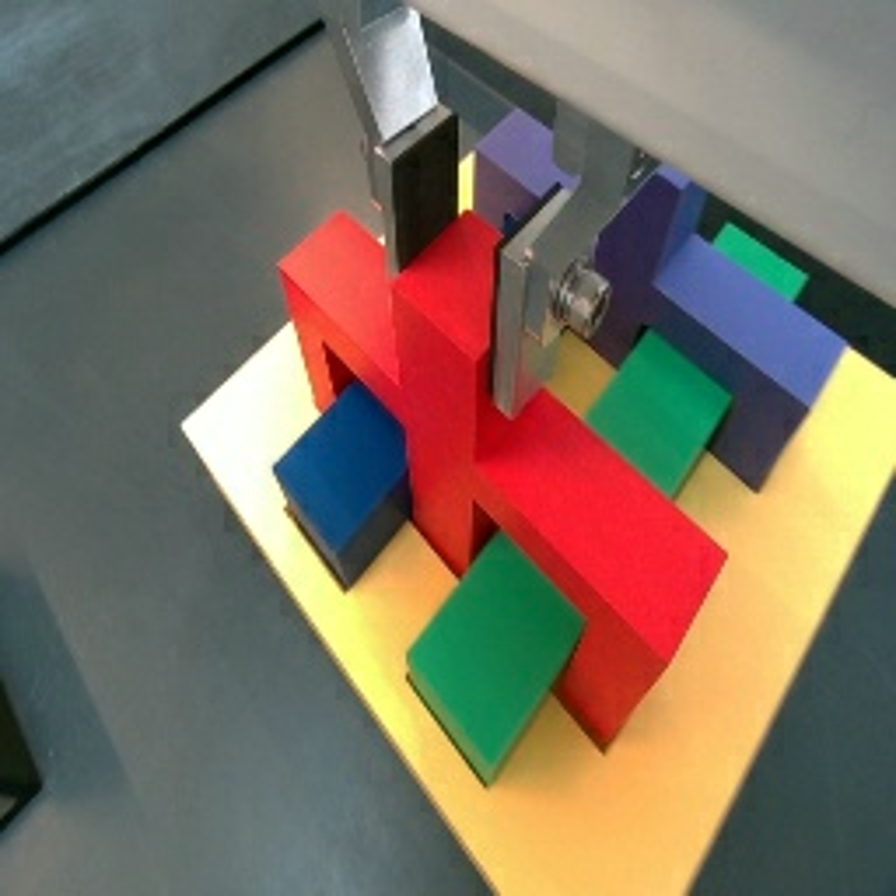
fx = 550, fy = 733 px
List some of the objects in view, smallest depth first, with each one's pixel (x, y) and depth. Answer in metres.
green block: [484, 666]; 0.166 m
yellow board: [565, 813]; 0.176 m
purple block: [771, 355]; 0.192 m
blue block: [344, 481]; 0.196 m
green block: [659, 411]; 0.203 m
green block: [740, 246]; 0.235 m
purple block: [516, 169]; 0.242 m

